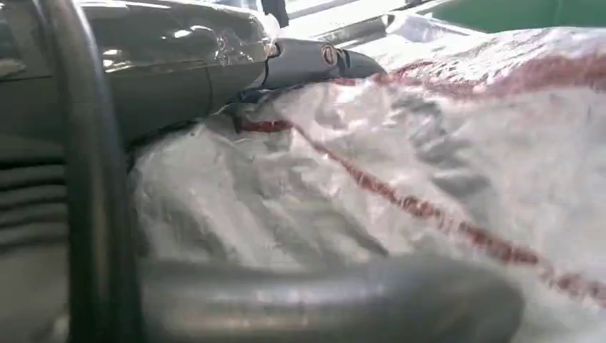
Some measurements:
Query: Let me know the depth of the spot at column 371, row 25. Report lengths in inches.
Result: ~10.2in.
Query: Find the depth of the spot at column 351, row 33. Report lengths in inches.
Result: ~10.1in.
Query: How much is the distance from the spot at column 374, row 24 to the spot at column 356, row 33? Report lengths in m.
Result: ~0.018m.
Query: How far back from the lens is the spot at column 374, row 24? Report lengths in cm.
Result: ~26.0cm.
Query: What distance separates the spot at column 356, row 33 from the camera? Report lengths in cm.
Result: ~25.7cm.
